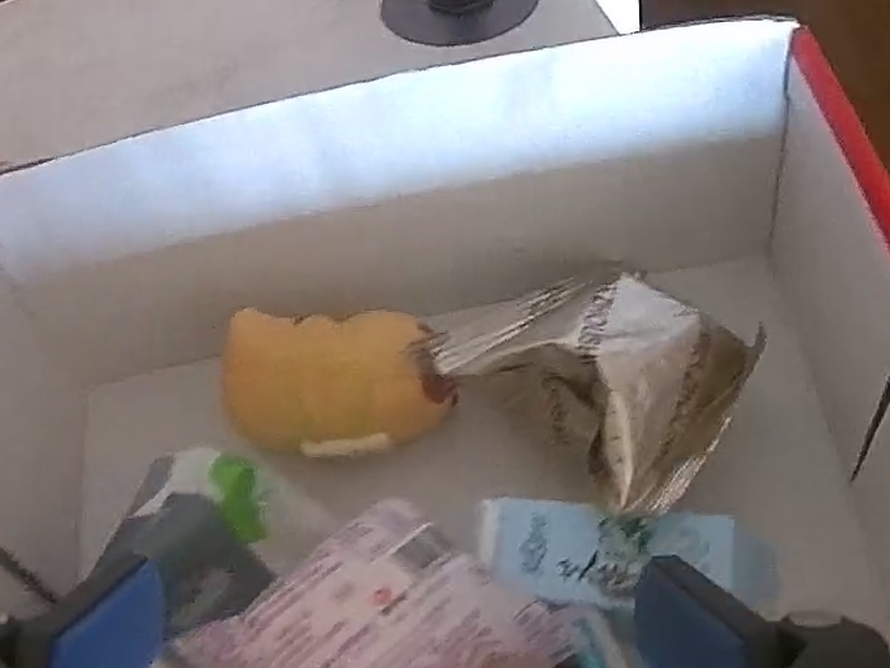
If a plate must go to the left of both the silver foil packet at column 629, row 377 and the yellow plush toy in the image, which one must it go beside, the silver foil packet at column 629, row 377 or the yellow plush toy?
the yellow plush toy
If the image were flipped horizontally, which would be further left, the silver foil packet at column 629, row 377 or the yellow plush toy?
the silver foil packet
